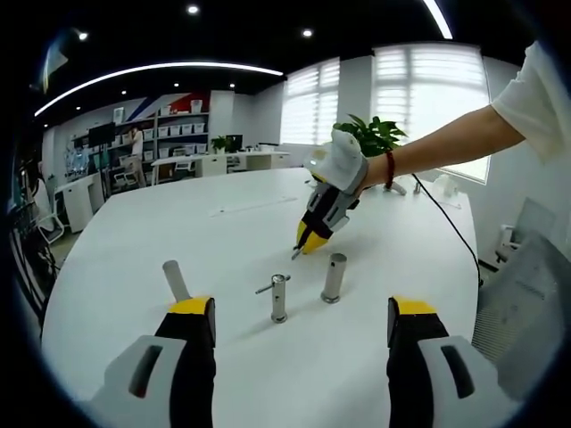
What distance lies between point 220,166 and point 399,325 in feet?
10.152

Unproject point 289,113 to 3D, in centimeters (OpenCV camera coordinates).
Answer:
(-19.2, -239.0, 387.1)

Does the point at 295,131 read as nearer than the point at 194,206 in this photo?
No

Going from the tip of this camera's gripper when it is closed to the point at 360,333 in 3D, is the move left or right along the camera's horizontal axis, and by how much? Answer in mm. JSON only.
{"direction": "right", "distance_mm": 67}

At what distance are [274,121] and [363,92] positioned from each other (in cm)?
265.7

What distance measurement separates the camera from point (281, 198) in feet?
2.034

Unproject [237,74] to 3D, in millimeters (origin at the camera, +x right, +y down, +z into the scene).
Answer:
(-1645, -3915, 3863)

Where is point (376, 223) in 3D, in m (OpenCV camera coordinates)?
(0.209, 0.016, 0.475)

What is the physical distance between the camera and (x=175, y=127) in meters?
3.751

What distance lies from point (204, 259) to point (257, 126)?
5.594 metres

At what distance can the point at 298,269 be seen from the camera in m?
0.284

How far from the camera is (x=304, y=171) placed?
1.229 metres

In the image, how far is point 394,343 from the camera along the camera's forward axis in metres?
0.069

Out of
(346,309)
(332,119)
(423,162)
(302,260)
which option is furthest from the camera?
(332,119)

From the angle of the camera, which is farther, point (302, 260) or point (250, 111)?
point (250, 111)

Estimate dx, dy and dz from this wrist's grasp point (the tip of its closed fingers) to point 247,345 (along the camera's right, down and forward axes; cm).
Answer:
(-5.5, 7.2, 3.9)

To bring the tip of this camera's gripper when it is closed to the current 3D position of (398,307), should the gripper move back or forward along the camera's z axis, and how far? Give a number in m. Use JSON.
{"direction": "back", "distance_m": 0.027}

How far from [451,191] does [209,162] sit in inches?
120.23

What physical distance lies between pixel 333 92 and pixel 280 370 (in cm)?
366.0

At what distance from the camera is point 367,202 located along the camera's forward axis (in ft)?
2.132

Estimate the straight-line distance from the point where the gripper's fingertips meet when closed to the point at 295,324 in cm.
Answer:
9.4

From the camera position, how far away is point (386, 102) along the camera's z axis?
2.114 meters

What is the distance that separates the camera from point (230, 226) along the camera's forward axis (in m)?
0.407

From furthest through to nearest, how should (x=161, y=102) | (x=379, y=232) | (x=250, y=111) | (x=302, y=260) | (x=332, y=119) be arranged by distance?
(x=250, y=111), (x=161, y=102), (x=332, y=119), (x=379, y=232), (x=302, y=260)

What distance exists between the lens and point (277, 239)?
1.209ft

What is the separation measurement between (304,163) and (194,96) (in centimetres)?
571.1

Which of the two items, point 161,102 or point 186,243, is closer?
point 186,243
